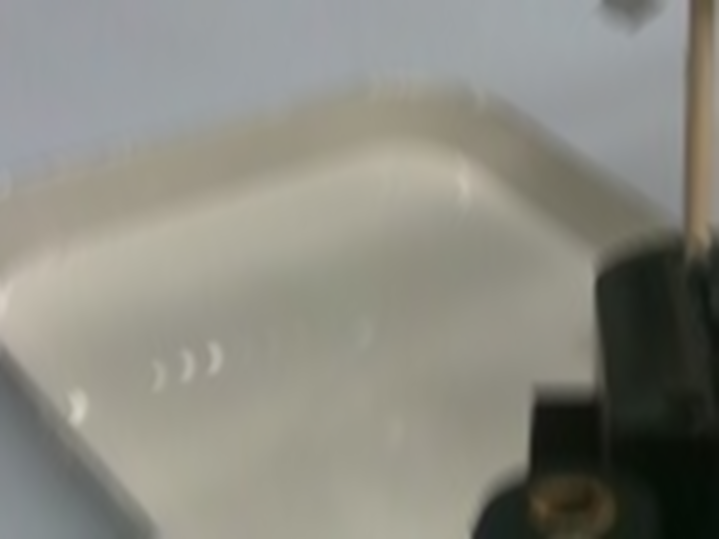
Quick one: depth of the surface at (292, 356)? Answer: It's about 0.25 metres away.
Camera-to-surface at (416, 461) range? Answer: Estimated at 0.22 metres.
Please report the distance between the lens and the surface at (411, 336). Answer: Estimated at 0.25 metres.
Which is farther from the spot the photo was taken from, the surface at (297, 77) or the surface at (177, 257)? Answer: The surface at (297, 77) is the more distant one.
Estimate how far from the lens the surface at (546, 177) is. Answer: Close to 0.29 metres.
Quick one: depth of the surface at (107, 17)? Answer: It's about 0.36 metres away.
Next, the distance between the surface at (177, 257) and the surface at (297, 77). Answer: roughly 0.10 metres
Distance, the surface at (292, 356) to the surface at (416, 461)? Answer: About 0.04 metres apart.
